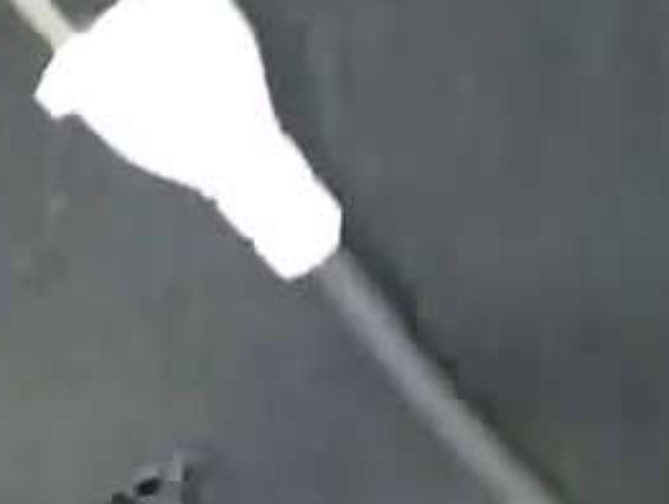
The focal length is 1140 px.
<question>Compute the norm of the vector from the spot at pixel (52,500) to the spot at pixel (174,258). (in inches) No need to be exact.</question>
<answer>2 inches</answer>
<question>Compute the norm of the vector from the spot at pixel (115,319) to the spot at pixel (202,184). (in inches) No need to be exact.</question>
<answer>1 inch</answer>
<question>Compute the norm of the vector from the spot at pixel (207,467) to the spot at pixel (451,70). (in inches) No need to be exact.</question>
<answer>3 inches</answer>
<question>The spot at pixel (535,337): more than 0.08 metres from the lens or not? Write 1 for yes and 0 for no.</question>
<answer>1</answer>
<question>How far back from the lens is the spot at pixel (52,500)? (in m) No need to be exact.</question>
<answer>0.18 metres</answer>
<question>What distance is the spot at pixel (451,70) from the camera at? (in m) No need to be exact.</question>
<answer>0.14 metres</answer>
